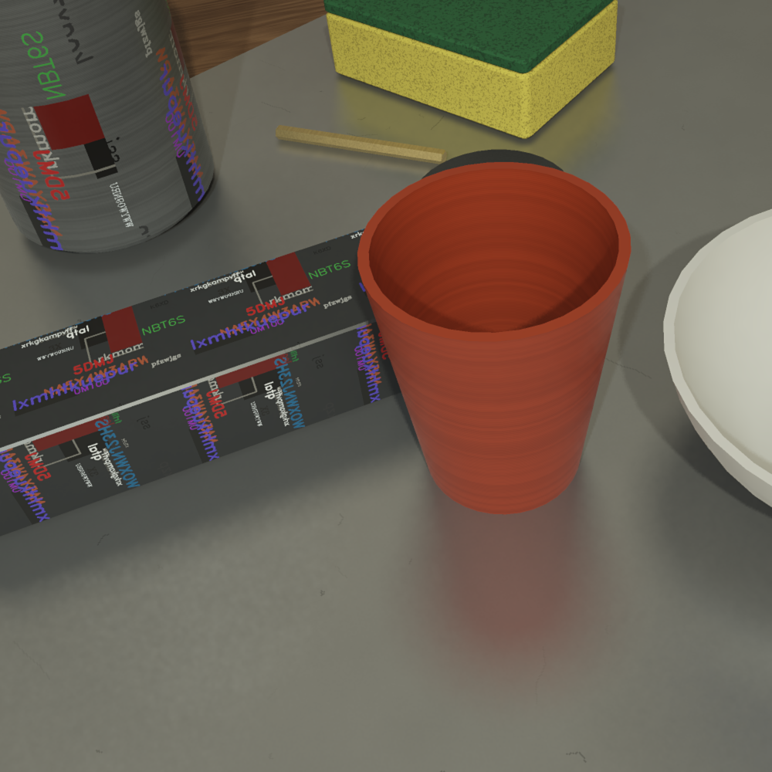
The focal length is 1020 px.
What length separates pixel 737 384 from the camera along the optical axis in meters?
0.323

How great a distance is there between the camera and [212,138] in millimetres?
468

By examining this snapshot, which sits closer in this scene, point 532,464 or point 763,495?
point 763,495

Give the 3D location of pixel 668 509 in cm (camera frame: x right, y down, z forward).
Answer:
(8.5, 3.7, 30.7)

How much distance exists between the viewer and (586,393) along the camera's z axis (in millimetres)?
277

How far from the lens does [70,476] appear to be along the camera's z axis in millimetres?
322

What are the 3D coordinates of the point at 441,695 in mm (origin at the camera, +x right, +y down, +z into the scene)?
(15, 84, 276)

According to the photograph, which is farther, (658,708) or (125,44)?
(125,44)

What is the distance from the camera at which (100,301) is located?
15.81 inches

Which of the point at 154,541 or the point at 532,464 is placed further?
the point at 154,541

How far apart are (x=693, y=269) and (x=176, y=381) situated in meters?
0.162

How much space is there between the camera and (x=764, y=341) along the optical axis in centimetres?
33.2

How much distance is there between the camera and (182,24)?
54.6cm

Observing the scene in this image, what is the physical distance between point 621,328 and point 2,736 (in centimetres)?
23.5

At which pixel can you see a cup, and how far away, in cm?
(496, 279), 31.1 cm

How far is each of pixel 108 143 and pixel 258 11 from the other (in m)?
0.201

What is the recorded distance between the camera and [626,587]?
29.1 cm

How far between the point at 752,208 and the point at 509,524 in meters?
0.172
